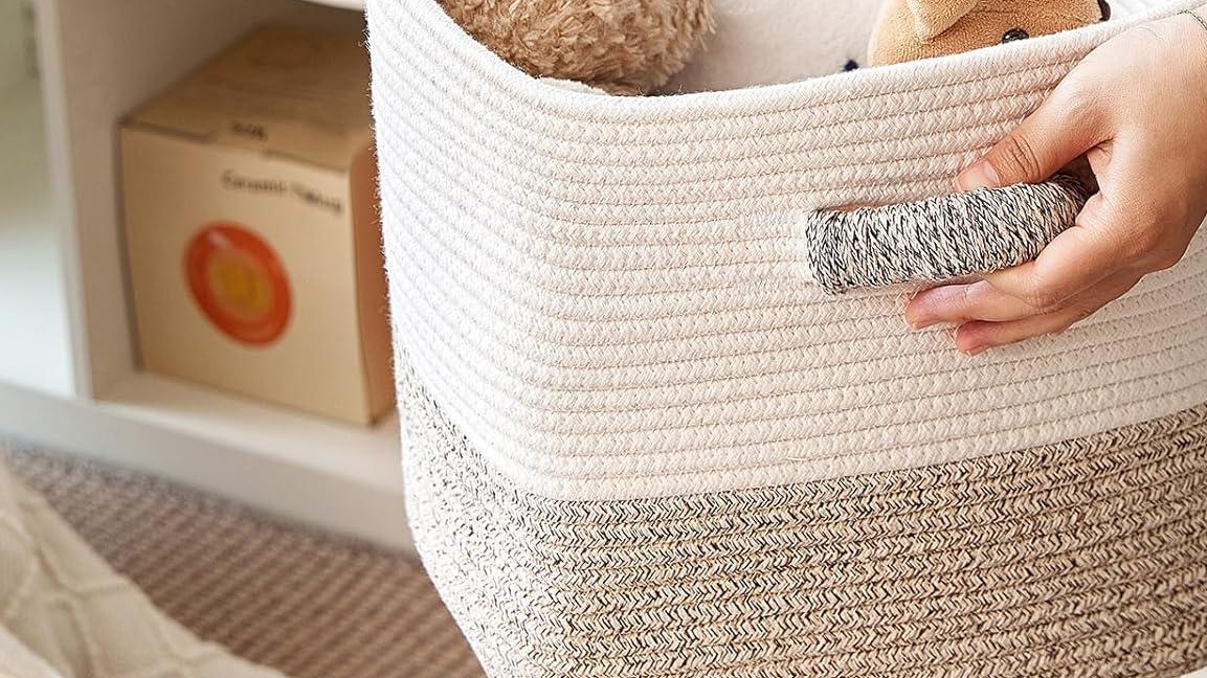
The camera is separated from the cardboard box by 8.3 feet.
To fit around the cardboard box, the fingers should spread 0.6 feet.
